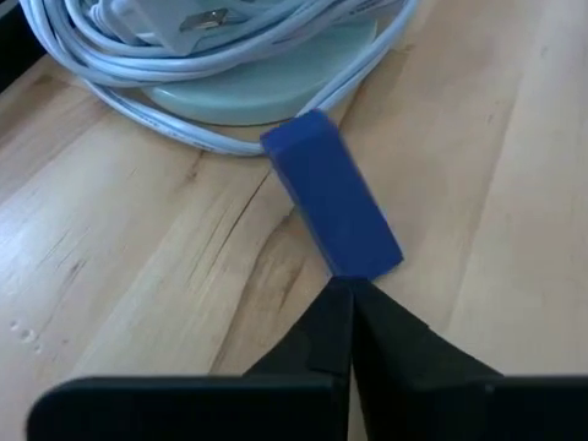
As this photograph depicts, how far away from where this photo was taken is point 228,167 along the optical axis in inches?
5.50

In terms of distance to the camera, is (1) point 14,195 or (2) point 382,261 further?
(1) point 14,195

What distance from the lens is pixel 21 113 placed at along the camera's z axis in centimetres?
16.6

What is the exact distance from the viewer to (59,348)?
114 millimetres

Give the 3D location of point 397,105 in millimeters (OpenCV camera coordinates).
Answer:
(38, -42, 144)

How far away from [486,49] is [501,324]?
113mm

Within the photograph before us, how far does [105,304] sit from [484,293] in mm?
107

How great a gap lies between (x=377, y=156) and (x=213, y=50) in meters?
0.064

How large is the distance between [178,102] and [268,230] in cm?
6.0

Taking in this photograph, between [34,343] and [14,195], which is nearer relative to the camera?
[34,343]

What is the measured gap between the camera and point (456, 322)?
100 millimetres

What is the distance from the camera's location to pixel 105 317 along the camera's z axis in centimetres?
11.6

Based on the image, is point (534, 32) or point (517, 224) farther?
point (534, 32)

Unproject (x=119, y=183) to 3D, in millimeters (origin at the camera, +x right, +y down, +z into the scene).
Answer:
(-62, -13, 143)

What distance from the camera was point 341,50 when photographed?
138 mm

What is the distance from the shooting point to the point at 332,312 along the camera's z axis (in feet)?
0.267

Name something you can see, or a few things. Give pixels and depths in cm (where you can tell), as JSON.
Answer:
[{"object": "white cable coil", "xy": [151, 66]}, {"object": "small blue-purple block", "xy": [332, 212], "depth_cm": 11.0}]

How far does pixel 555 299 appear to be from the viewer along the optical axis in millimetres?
99
